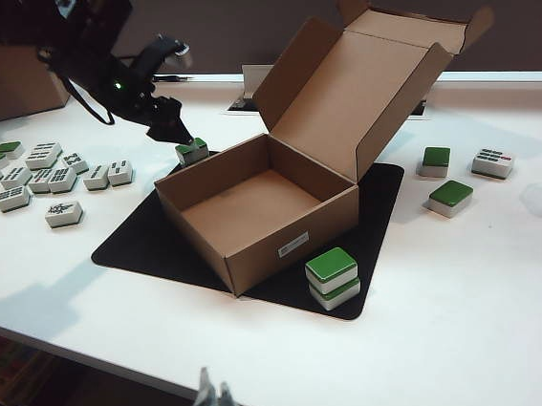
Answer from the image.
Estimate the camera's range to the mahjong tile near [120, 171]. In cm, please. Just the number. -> 71.5
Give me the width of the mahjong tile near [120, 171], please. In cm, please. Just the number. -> 3.9
